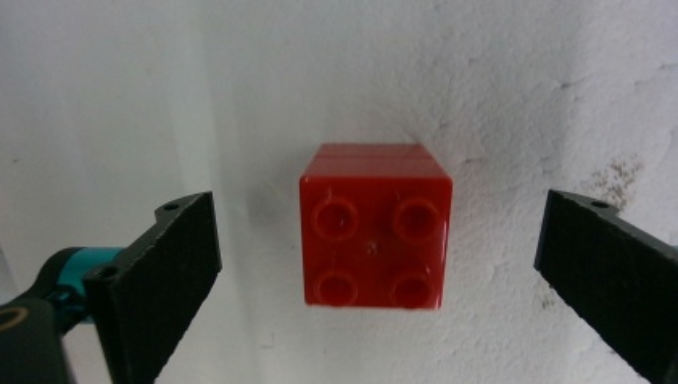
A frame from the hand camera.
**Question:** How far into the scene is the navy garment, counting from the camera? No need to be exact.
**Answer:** Navy garment not found

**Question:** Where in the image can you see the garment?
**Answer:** Not in view

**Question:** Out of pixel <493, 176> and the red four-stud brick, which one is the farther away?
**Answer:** Pixel <493, 176>

